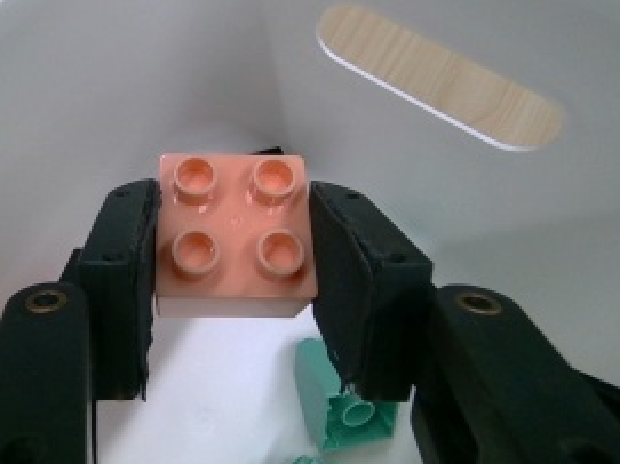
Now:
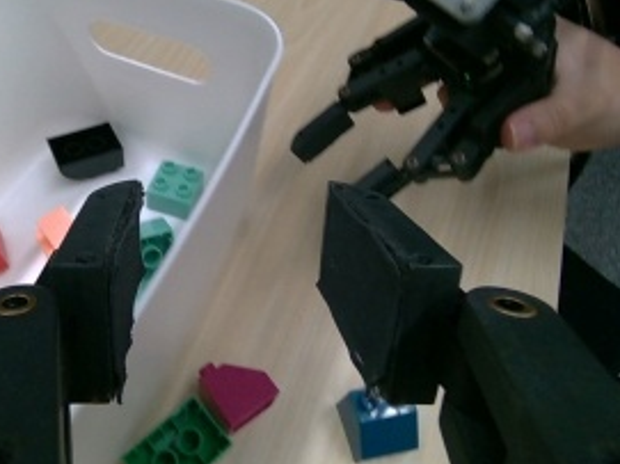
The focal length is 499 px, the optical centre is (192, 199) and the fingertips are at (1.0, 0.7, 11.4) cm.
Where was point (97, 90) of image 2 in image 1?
[284, 101]
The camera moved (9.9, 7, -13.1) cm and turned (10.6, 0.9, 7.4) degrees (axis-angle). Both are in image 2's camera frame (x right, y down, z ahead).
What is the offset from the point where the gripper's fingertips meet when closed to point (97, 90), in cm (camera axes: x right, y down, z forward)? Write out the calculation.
Same point in image 1: (284, 101)
Lens distortion: small
Without the rotation = (284, 101) rotated by (-10.6, -0.9, -7.4) degrees = (267, 184)
Shift in x = 267 - 97 = 170 px
Pixels from centre = 267 - 192 = 75 px
Depth = (focal length · move right - pixels from centre · move ahead) / shift = (499 · 9.9 - 75 · (-13.1)) / 170 = (4940.1 - (-982.5)) / 170 = 5922.6 / 170 = 34.8 cm
Right of the camera = (x - centre x) · depth / focal length = (97 - 192) · 34.8 / 499 = -6.6 cm
Down from the camera = (y - centre y) · depth / focal length = (90 - 199) · 34.8 / 499 = -7.6 cm
Offset = (right, down, depth) - fingertips = (-6.6, -7.6, 34.8) - (1.0, 0.7, 11.4) = (-7.6, -8.3, 23.4) cm
Between the fingers? no
